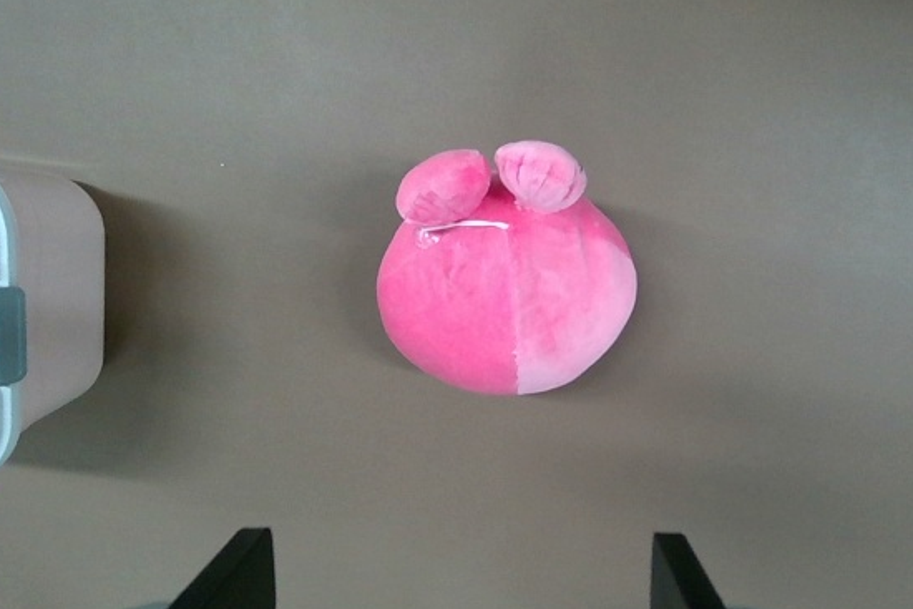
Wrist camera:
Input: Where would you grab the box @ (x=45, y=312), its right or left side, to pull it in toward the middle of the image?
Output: right
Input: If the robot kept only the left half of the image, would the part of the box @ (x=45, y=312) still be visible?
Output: yes
